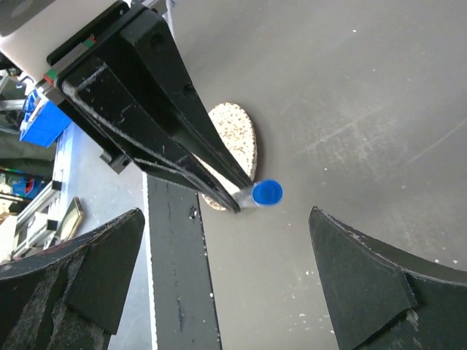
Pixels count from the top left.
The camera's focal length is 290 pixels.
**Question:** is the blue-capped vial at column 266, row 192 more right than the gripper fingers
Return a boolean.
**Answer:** true

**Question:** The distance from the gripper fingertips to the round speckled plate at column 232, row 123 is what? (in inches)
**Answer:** roughly 11.3 inches

